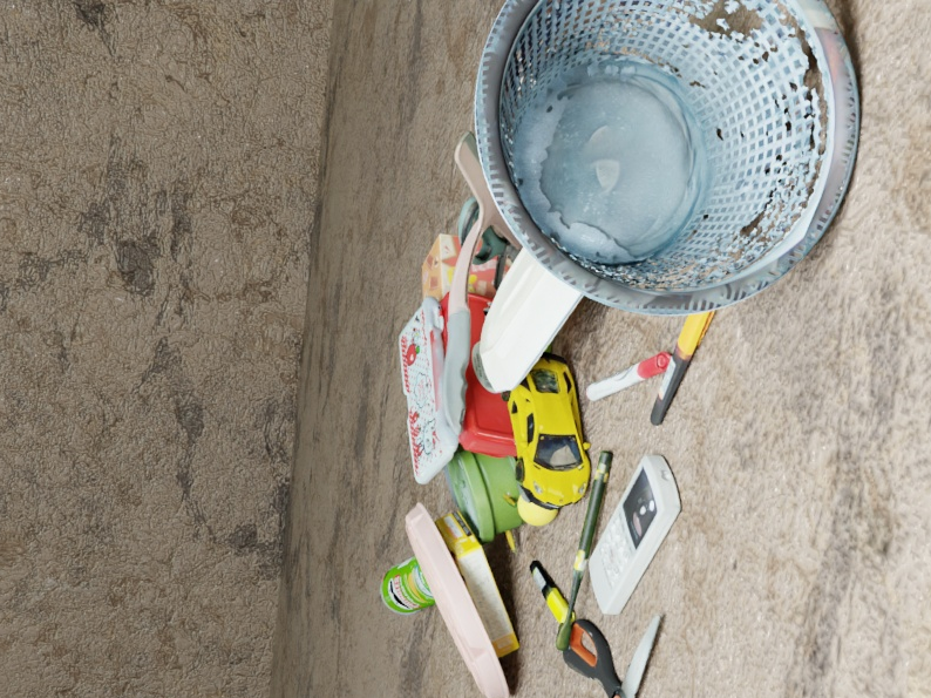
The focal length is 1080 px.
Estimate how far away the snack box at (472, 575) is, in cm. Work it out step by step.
Edges: (449, 512), (514, 652)
Physical size: about 16.3 cm
Size in the image = sqrt((514 - 449)^2 + (652 - 512)^2) = 154 px
Distance from the camera = focal length * physical size / size in the image = 1080 * 16.3 / 154 = 114.3 cm
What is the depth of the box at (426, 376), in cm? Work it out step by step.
Edges: (427, 297), (454, 455)
Physical size: about 16.5 cm
Size in the image = sqrt((454 - 427)^2 + (455 - 297)^2) = 160 px
Distance from the camera = focal length * physical size / size in the image = 1080 * 16.5 / 160 = 111.4 cm
